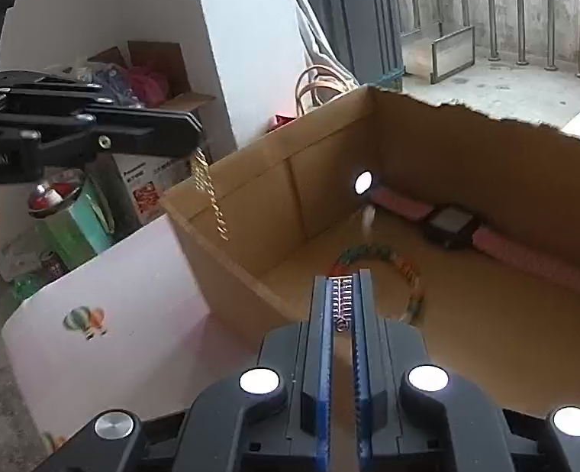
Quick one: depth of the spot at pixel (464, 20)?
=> 193.6 cm
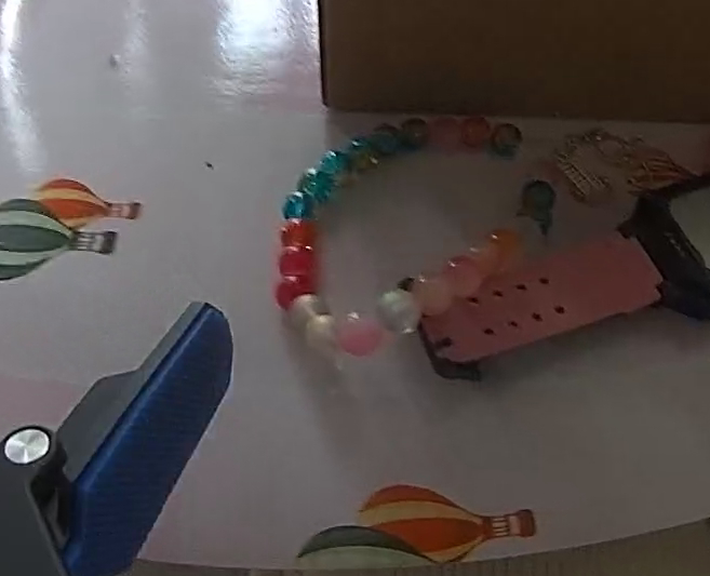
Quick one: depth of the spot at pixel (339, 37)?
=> 18.7 cm
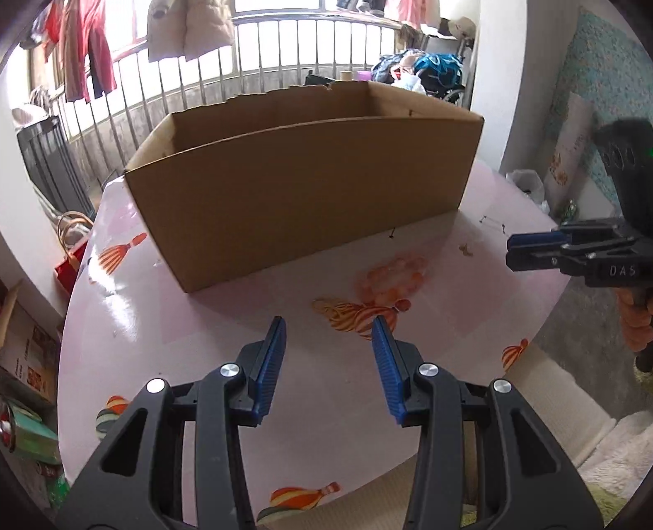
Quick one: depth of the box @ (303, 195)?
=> 16.8 cm
